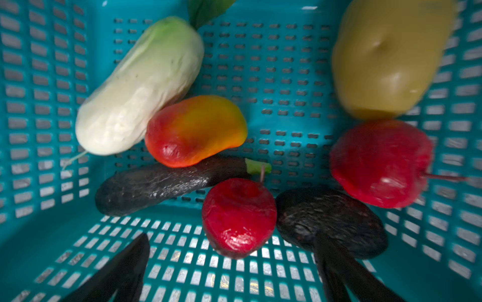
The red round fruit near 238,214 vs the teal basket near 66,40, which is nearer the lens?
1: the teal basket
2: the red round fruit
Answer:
2
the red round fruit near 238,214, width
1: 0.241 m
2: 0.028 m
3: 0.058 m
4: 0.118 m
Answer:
3
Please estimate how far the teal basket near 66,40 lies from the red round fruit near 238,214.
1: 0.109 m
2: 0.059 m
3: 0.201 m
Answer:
3
